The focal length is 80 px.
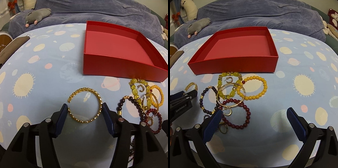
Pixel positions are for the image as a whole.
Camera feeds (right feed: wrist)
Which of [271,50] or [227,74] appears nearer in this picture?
[227,74]

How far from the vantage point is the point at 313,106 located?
14.1 centimetres

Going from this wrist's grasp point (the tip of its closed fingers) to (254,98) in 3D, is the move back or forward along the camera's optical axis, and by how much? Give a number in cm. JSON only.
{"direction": "forward", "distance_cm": 3.2}

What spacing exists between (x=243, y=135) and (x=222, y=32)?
1.335 feet

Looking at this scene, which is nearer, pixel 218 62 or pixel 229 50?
pixel 218 62

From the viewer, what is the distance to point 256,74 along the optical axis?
19.7 centimetres

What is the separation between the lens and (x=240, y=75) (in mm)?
191

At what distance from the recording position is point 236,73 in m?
0.193

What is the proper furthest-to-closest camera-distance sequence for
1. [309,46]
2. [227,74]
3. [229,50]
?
[309,46] > [229,50] > [227,74]

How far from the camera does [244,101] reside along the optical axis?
0.524 ft

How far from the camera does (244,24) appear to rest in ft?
2.277

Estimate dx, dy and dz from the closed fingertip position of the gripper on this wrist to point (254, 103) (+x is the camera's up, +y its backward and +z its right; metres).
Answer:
(0.003, -0.029, -0.001)

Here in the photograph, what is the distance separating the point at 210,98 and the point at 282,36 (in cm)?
40.1

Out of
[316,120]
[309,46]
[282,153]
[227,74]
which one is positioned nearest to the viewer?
[282,153]

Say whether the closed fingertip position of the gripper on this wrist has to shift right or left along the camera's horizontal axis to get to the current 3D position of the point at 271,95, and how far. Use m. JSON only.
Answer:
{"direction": "right", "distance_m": 0.034}

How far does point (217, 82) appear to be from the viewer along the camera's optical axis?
0.187 meters

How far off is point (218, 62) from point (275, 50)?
137 millimetres

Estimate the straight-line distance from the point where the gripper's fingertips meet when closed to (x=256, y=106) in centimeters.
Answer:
2.6

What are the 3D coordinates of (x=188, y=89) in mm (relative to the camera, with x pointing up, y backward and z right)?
(-13, -182, -201)

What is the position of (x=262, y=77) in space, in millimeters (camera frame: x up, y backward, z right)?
(16, -192, 21)

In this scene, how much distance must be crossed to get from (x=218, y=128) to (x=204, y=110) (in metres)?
0.054

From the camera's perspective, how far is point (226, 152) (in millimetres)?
100

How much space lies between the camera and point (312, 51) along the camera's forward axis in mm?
266

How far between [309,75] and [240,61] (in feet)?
0.627

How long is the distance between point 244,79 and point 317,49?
1.294 feet

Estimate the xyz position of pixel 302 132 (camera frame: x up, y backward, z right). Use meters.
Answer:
(-0.049, -0.060, 0.049)

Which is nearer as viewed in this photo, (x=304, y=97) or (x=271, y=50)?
(x=304, y=97)
